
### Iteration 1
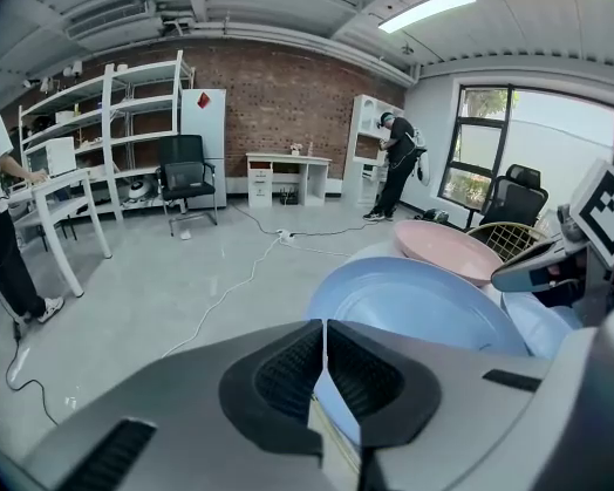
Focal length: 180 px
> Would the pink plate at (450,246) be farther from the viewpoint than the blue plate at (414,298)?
yes
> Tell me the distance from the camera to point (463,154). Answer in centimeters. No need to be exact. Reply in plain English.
The camera depth at point (463,154) is 209cm.
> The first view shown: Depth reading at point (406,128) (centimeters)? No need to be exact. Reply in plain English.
Point (406,128) is at a depth of 167cm.
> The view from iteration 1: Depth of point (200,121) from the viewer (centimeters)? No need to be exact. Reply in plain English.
The range from the camera to point (200,121) is 160cm.

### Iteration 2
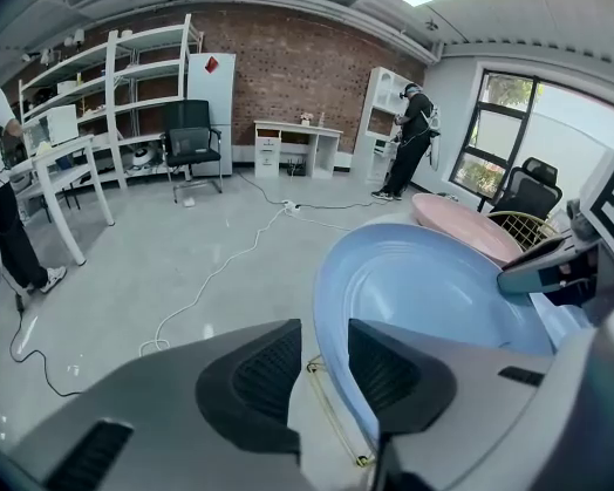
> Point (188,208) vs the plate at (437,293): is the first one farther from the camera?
yes
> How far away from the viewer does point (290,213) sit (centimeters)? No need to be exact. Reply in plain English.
Along the camera's viewing axis, point (290,213) is 155cm out.
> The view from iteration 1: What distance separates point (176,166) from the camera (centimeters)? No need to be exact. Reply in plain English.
The z-distance from the camera to point (176,166) is 135cm.
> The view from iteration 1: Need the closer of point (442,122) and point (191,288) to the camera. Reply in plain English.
Of the two, point (442,122) and point (191,288), the one nearest the camera is point (191,288).

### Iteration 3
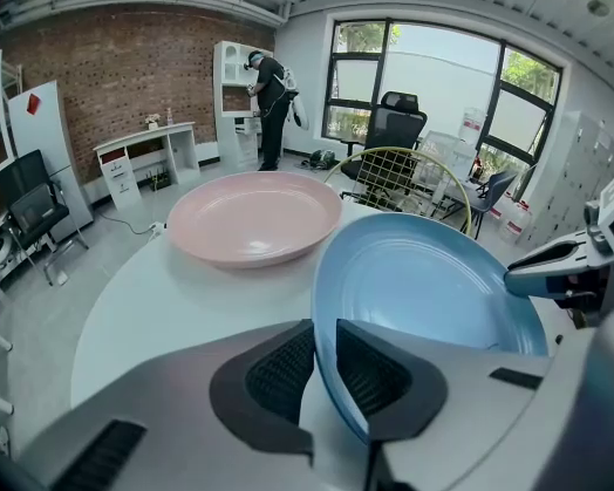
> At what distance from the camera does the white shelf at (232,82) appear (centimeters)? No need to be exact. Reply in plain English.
The camera sees the white shelf at (232,82) at a depth of 190cm.
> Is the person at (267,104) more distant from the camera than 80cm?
yes
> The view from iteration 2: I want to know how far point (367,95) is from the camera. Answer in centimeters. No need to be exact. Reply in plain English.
In camera coordinates, point (367,95) has a depth of 220cm.
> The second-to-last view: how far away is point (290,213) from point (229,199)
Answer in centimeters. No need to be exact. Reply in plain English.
The distance from point (229,199) to point (290,213) is 64cm.
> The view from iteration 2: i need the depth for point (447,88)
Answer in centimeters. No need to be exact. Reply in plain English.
Point (447,88) sits 181cm from the camera.
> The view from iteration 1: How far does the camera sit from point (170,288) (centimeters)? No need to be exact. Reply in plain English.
Point (170,288) lies at roughly 98cm from the camera.
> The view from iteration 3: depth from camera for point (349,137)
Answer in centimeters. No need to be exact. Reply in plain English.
Measured from the camera, point (349,137) is 269cm away.
